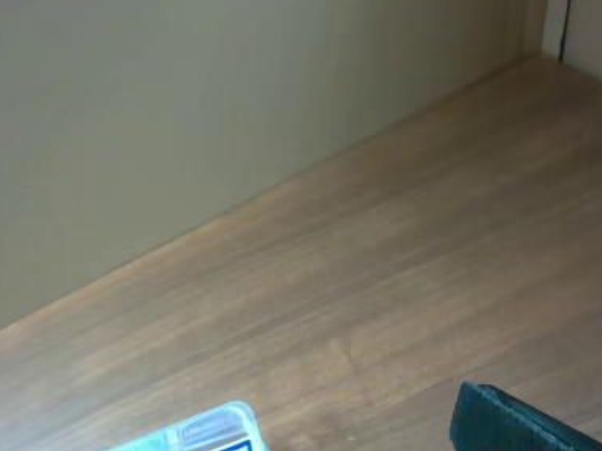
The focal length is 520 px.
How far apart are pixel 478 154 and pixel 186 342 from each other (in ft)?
1.54

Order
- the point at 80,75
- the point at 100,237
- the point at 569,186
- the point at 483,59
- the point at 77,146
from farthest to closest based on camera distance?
the point at 483,59, the point at 100,237, the point at 569,186, the point at 77,146, the point at 80,75

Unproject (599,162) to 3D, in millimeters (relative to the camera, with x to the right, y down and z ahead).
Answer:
(356, -77, 683)

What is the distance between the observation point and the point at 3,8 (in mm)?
489

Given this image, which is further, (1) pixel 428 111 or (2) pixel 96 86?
(1) pixel 428 111

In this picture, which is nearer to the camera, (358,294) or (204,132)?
(358,294)

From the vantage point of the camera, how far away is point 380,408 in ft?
1.82

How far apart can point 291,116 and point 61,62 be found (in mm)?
323

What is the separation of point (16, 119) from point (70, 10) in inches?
5.89

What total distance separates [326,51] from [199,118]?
0.625ft

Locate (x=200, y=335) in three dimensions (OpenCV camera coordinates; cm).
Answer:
(-13.3, 14.6, 67.2)

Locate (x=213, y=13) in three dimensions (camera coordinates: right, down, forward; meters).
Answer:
(-0.103, -0.250, 0.593)

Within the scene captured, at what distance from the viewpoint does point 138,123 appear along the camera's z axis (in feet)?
2.12

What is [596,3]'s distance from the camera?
717 millimetres

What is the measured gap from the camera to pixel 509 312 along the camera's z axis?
0.59 meters

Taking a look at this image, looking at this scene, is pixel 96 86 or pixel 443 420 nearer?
pixel 443 420

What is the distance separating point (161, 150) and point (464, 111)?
453mm

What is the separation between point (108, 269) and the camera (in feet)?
2.60

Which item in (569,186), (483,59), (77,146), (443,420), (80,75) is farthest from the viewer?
(483,59)

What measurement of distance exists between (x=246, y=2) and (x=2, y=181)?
383 millimetres

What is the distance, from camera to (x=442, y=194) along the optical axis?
28.24 inches

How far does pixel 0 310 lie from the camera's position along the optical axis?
757 mm

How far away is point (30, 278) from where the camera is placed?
2.429 ft
